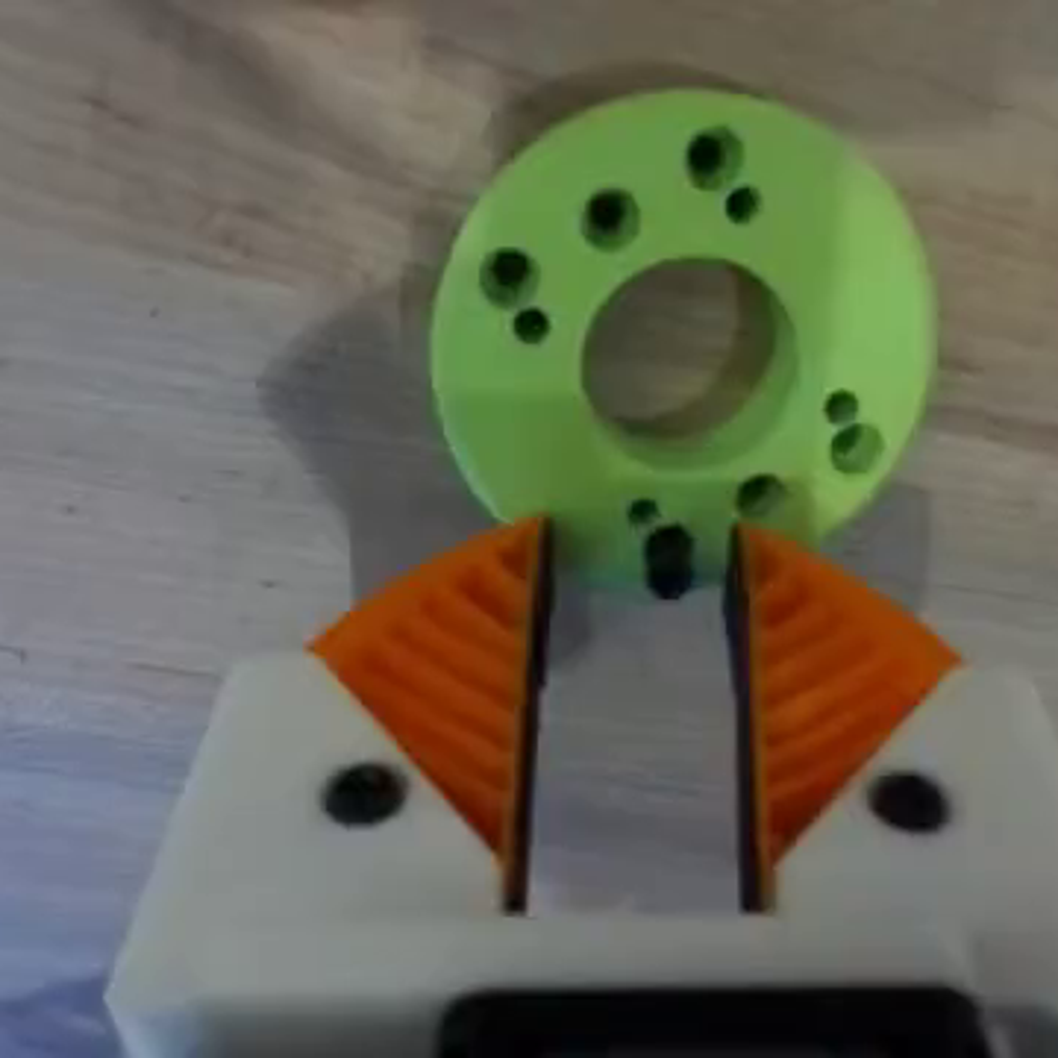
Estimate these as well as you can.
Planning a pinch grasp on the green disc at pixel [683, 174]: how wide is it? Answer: 9.5 centimetres
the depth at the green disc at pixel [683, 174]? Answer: 19.4 centimetres
